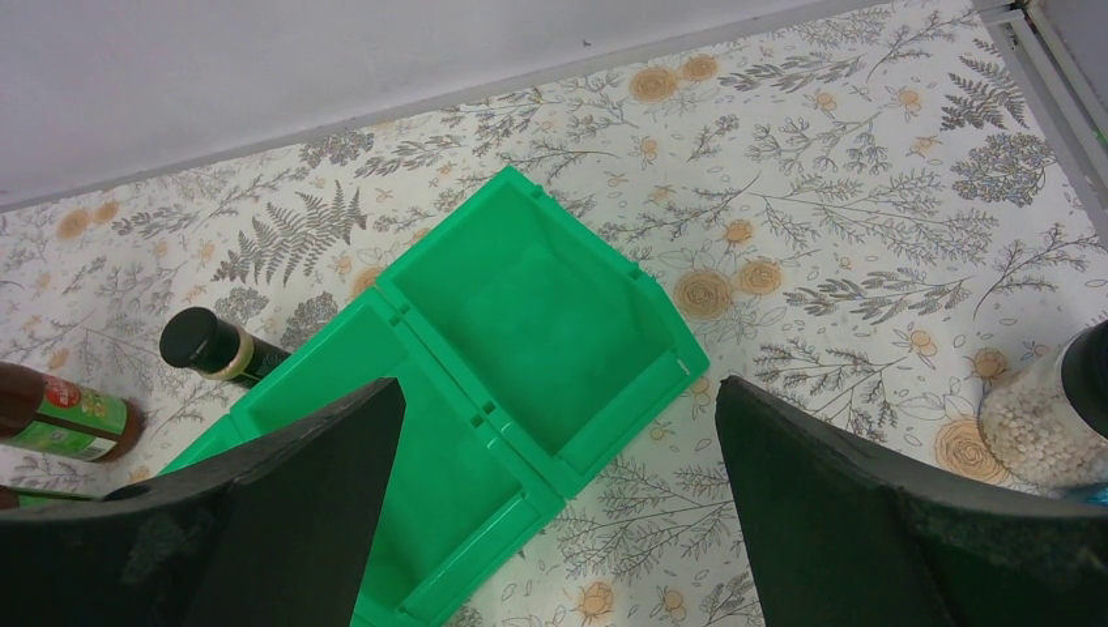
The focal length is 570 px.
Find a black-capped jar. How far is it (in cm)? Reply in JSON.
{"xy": [205, 345], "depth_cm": 34.9}
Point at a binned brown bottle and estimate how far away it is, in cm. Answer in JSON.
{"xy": [67, 421], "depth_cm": 40.0}
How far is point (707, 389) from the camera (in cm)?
36.9
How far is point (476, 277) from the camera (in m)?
0.42
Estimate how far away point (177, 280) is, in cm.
52.2
